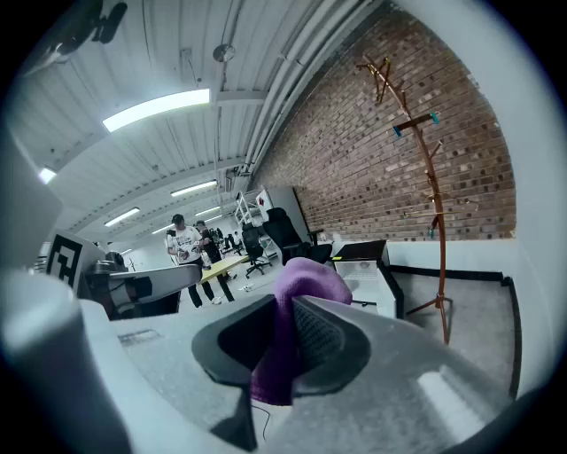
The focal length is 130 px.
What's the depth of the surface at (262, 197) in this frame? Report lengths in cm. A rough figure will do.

219 cm

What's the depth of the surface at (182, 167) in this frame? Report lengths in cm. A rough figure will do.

244 cm

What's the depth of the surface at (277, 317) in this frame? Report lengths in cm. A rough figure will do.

10 cm

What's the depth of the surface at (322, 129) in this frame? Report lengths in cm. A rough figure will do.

137 cm

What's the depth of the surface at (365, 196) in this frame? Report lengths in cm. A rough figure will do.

130 cm

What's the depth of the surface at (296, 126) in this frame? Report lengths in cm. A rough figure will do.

169 cm

